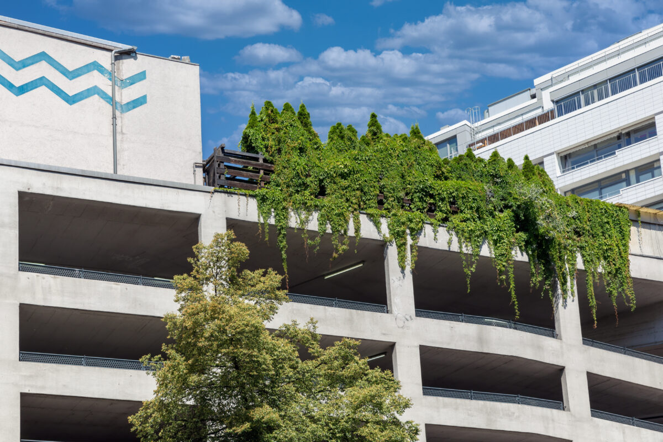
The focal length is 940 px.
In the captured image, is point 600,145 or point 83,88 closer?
point 83,88

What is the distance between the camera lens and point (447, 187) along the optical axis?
143 ft

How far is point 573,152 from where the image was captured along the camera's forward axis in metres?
66.6

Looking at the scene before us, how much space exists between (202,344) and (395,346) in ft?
49.9

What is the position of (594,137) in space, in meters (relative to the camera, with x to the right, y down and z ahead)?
(18.10, -5.72, 64.44)

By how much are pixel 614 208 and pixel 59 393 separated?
1173 inches

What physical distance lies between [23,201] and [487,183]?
71.3 ft

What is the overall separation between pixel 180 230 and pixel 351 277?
9.79 metres

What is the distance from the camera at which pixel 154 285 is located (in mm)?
37188

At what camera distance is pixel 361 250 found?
42.4 metres

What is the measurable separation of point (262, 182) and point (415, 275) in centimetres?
1015

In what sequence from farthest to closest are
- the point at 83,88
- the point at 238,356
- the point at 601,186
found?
the point at 601,186 → the point at 83,88 → the point at 238,356

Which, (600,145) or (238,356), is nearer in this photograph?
(238,356)

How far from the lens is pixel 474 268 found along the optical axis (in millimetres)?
43500

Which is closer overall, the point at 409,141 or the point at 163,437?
the point at 163,437

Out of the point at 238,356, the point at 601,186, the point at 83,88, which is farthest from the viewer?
the point at 601,186

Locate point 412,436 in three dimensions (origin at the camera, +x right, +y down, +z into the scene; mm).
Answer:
(2574, 6798, 29609)

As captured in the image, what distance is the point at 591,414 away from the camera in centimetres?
4366

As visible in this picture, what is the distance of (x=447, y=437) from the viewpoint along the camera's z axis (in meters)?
41.7

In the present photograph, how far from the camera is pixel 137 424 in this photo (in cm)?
2709

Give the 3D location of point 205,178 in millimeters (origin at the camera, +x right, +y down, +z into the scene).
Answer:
(-5582, -1877, 41625)

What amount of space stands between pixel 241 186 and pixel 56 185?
767 centimetres

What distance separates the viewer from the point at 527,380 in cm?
4656
